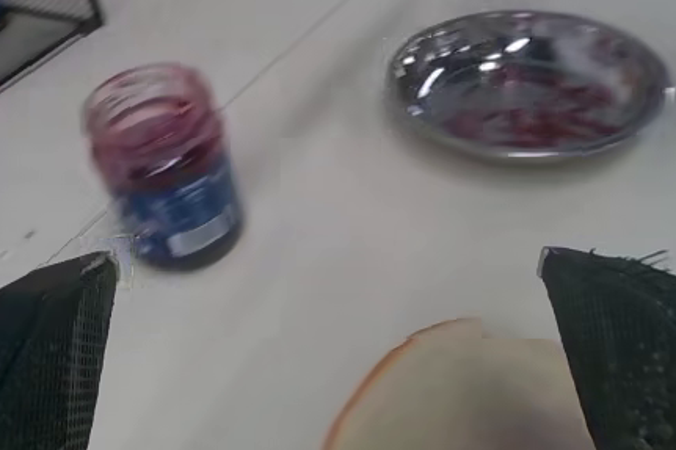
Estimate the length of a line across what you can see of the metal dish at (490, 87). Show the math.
True span ≈ 13.9 cm
Edge pixels: (388, 87), (673, 87)
Span in pixels = 673 - 388 = 285 px
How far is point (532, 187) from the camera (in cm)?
29.8
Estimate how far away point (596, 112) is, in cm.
32.1
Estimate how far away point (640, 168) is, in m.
0.298
